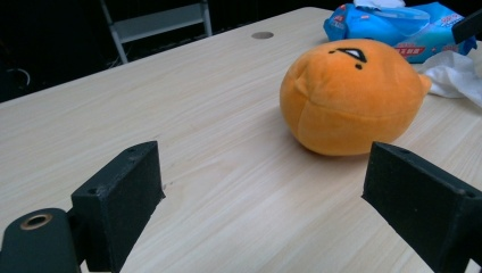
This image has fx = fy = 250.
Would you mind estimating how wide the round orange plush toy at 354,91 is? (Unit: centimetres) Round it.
11 centimetres

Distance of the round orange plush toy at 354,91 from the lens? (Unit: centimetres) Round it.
19 centimetres

